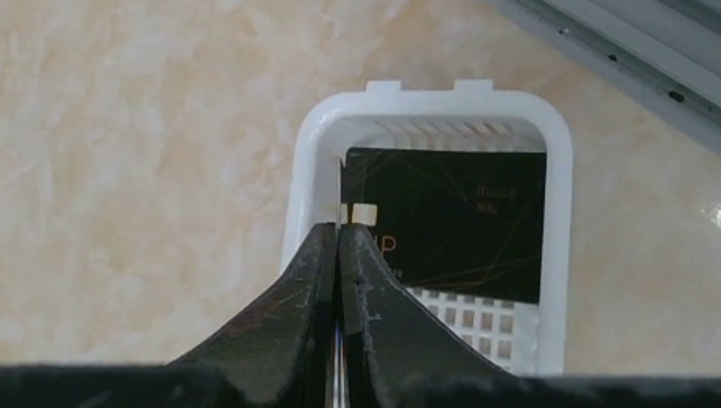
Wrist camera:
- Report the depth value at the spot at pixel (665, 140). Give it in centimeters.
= 24.7
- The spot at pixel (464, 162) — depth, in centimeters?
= 25.9
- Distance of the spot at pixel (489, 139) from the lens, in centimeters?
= 25.4
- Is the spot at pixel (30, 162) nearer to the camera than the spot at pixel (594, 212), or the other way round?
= spot at pixel (594, 212)
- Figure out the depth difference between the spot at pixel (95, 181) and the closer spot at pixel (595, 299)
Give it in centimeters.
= 11.6
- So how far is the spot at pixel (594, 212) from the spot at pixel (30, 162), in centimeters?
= 31.6
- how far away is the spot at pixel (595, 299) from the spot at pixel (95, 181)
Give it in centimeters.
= 26.5
